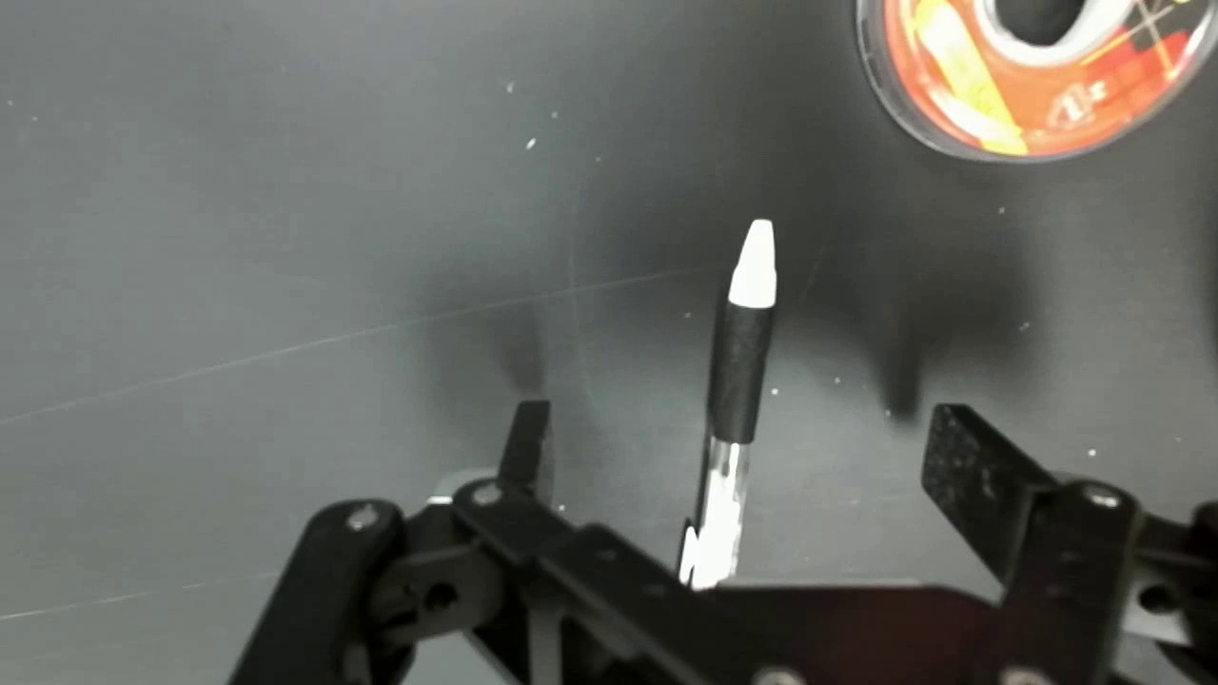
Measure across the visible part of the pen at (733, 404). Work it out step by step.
Physical size ~ 1.2 cm
Opposite edges: (708, 401), (757, 408)
Size in the image = sqrt((757 - 708)**2 + (408 - 401)**2) = 49 px
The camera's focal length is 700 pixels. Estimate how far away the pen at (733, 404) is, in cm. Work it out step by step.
Depth = focal length * physical size / size in the image = 700 * 1.2 / 49 = 17.1 cm
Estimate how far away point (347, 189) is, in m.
0.17
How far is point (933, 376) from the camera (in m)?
0.17
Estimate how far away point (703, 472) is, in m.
0.18
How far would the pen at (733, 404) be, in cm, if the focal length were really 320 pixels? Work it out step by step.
Depth = focal length * physical size / size in the image = 320 * 1.2 / 49 = 7.8 cm
